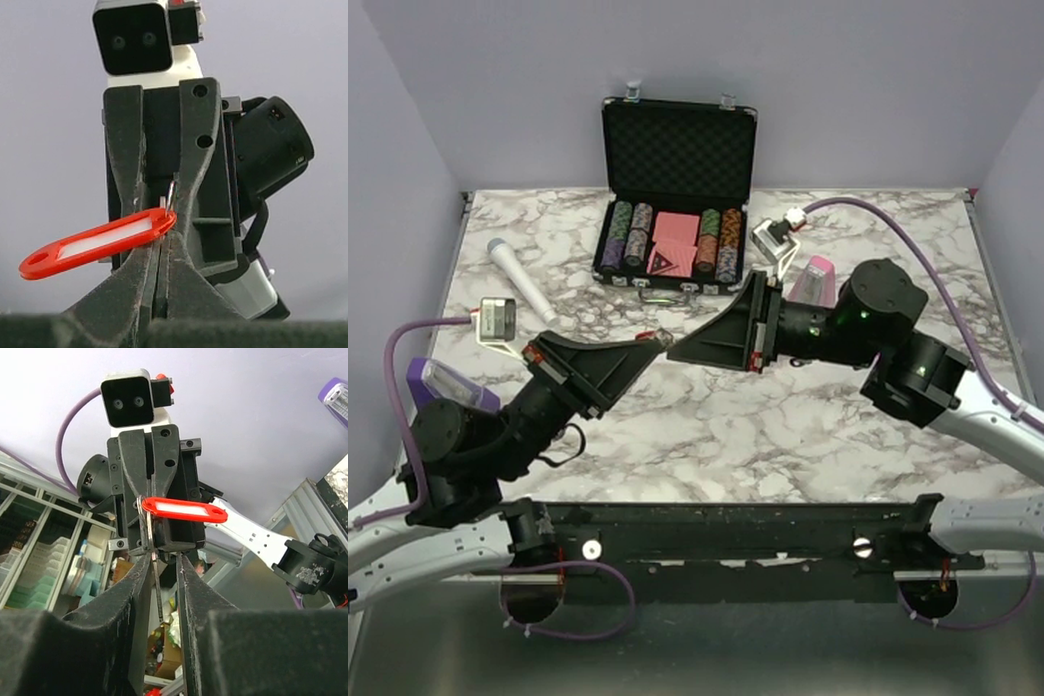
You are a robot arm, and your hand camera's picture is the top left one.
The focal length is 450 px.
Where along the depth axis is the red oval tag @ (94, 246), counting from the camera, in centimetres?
12.4 cm
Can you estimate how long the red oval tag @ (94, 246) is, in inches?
1.9 in
